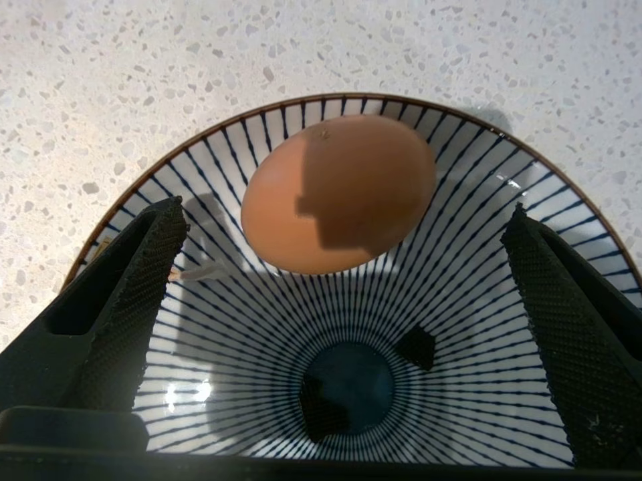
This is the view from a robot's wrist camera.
Question: Measure how much further back pixel [509, 98] is relative to pixel [258, 130].
Answer: 3.6cm

Question: How much distance separates the camera from pixel [514, 425]?
Answer: 14.7cm

Question: camera to pixel [433, 367] distance pls
Answer: 14.8cm

Question: Please report the distance between the lens and pixel [340, 443].
Answer: 14.1cm

Question: What's the depth to pixel [166, 89]?
Answer: 14.7cm

Question: From the camera, how far is pixel [401, 403]?
Answer: 14.5cm

